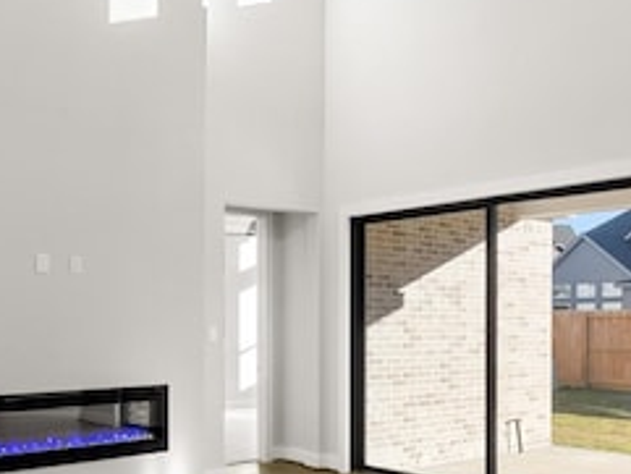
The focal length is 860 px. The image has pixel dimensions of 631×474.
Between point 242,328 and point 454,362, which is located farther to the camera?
point 242,328

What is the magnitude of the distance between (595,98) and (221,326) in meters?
3.22

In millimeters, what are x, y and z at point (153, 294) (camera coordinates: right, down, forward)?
(-1054, 393, 5607)

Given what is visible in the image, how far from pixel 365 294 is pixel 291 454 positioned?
1.54 m

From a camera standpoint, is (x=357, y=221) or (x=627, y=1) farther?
(x=357, y=221)

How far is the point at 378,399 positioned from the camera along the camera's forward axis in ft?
22.5

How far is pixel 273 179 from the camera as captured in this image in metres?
6.95

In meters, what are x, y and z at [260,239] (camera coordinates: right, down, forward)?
(-0.47, 0.05, 7.53)

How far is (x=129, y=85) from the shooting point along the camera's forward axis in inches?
222

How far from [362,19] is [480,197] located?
194 centimetres

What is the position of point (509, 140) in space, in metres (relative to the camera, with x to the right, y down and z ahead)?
(1.30, -0.62, 5.82)

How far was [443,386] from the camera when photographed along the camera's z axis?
6688 millimetres

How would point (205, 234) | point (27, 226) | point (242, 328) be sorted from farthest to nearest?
point (242, 328) → point (205, 234) → point (27, 226)

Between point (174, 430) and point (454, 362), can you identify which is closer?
point (174, 430)

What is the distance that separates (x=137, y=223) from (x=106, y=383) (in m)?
1.04

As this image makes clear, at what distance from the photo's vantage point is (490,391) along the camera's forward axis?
19.6 ft

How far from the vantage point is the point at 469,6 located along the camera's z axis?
20.4ft

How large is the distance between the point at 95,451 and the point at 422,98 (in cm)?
341

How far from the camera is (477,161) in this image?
600cm

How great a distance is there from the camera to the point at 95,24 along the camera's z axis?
553 cm

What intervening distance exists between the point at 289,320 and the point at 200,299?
1710 mm

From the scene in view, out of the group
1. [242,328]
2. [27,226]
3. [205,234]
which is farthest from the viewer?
[242,328]

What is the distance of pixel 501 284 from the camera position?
6.01 metres
